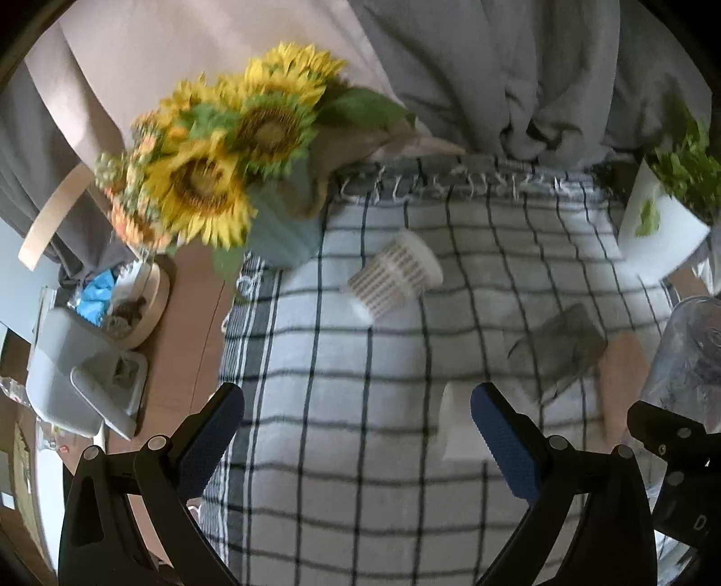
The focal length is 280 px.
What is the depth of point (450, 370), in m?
0.264
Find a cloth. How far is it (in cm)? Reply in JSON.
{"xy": [361, 496], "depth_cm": 21.8}
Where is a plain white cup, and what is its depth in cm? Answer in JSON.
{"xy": [455, 428], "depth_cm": 17.8}
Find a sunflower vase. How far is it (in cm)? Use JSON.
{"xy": [280, 230], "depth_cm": 30.1}
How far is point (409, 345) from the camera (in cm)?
28.6
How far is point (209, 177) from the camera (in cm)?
16.6
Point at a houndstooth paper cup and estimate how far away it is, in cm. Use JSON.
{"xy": [397, 275], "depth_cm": 26.5}
